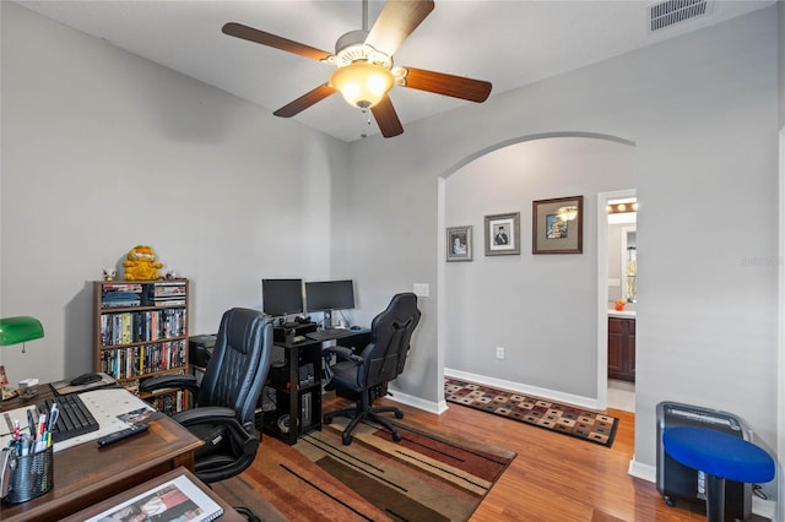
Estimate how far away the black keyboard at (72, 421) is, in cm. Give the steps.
Opposite edges: (57, 396), (77, 436)
Physical span across the view ≈ 17.5 cm
Span in pixels = √((77 - 57)² + (436 - 396)²) = 45 px
Focal length ≈ 340 px
Depth = focal length × physical span / span in pixels = 340 × 17.5 / 45 = 132.2 cm
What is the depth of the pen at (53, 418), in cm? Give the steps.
Opposite edges: (56, 402), (50, 432)
Physical span across the view ≈ 9.0 cm
Span in pixels = √((56 - 50)² + (432 - 402)²) = 31 px
Depth = focal length × physical span / span in pixels = 340 × 9.0 / 31 = 98.7 cm
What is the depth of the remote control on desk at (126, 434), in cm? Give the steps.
Opposite edges: (97, 444), (148, 424)
Physical span across the view ≈ 19.1 cm
Span in pixels = √((148 - 97)² + (444 - 424)²) = 55 px
Depth = focal length × physical span / span in pixels = 340 × 19.1 / 55 = 118.1 cm
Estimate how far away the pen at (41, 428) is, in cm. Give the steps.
Opposite edges: (42, 413), (40, 440)
Physical span across the view ≈ 7.3 cm
Span in pixels = √((42 - 40)² + (440 - 413)²) = 27 px
Depth = focal length × physical span / span in pixels = 340 × 7.3 / 27 = 91.9 cm
